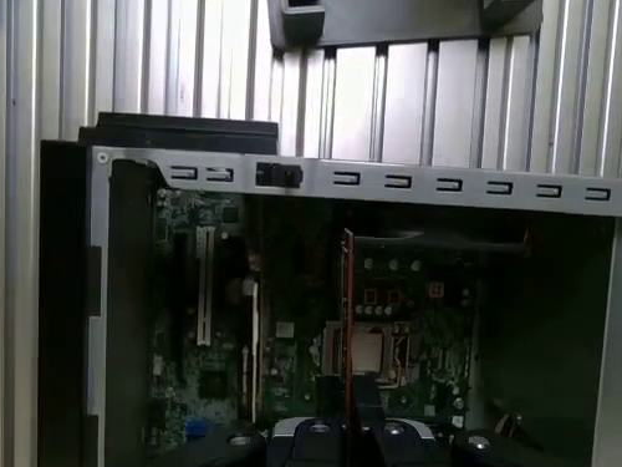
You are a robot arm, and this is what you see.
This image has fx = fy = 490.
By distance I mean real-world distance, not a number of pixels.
Operator: How far off is pixel (184, 364) from pixel (227, 255)?
Robot: Roughly 89 millimetres.
Operator: How far off is pixel (340, 282) from pixel (324, 341)?
Robot: Roughly 47 millimetres.
Operator: How far off is pixel (391, 188) from pixel (399, 374)?
Robot: Roughly 210 millimetres.
